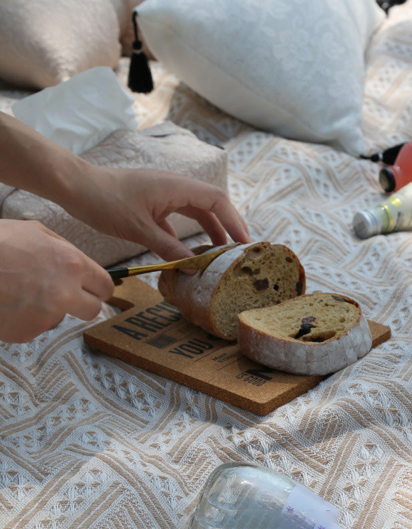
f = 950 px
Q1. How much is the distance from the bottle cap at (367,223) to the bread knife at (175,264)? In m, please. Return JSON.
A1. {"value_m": 0.283}

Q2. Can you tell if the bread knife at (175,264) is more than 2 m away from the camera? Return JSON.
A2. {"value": false}

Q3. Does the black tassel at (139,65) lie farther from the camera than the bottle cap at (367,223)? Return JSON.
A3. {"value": true}

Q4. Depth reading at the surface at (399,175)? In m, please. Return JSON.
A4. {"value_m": 1.212}

